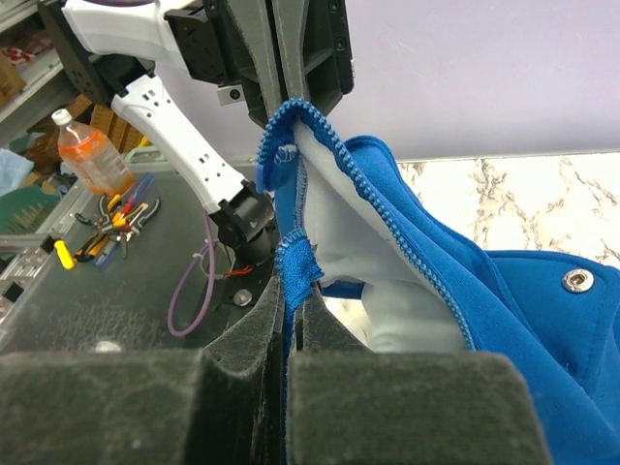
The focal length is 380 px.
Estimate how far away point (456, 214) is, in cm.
64.2
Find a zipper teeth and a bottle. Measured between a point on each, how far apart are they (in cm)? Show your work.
Zipper teeth: at (362, 188), depth: about 12.3 cm
Bottle: at (84, 147), depth: about 76.2 cm
Gap across the image: about 50.6 cm
Depth gap = 76.2 - 12.3 = 63.9 cm
Total distance = sqrt(gap across the image^2 + depth gap^2) = sqrt(50.6^2 + 63.9^2) = 81.5 cm
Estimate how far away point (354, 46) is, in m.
0.642
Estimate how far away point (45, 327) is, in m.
0.654
